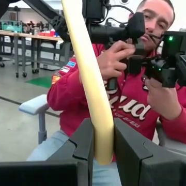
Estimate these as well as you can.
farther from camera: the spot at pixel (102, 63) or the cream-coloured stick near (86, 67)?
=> The spot at pixel (102, 63).
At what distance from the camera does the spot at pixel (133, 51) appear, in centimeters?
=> 43.8 cm.
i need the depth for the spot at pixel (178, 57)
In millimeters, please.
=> 421 mm.
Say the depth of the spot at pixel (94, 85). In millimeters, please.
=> 90 mm.
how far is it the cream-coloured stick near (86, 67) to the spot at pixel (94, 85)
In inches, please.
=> 0.4 in.
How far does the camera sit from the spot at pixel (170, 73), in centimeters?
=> 43.0 cm.
